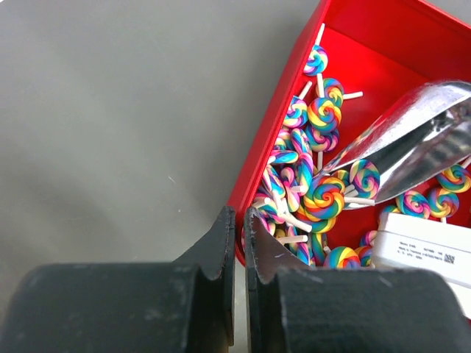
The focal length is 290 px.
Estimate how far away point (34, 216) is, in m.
0.198
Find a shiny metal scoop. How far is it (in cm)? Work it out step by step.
Pixel: (421, 137)
Opposite edges: (385, 113), (424, 181)
Size in pixels = sqrt((424 - 385)^2 + (181 - 113)^2) = 78 px
Actual size: about 5.3 cm
Depth = focal length * actual size / size in pixels = 290 * 5.3 / 78 = 19.7 cm
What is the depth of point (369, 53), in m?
0.228
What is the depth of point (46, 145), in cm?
20.0
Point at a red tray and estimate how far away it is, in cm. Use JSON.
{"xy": [388, 47], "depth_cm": 22.1}
